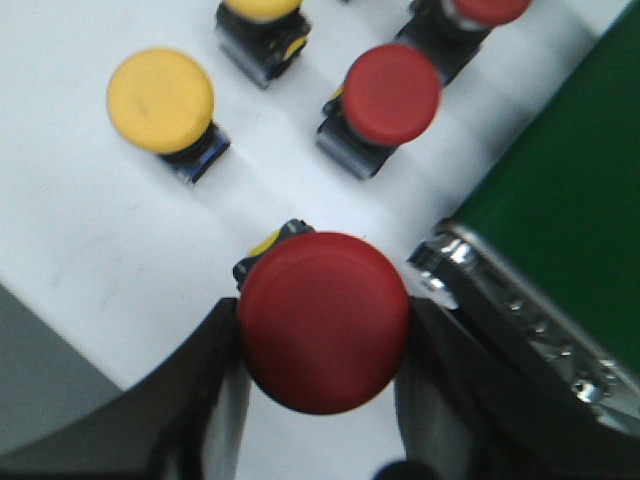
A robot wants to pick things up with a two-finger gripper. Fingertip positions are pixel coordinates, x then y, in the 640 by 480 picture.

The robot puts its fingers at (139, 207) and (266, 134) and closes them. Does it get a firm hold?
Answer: No

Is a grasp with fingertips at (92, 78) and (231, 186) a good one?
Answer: Yes

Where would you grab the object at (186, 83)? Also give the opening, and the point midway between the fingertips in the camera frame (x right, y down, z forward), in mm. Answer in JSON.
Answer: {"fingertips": [[108, 158], [237, 87]], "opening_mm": 62, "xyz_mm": [-63, -42, 213]}

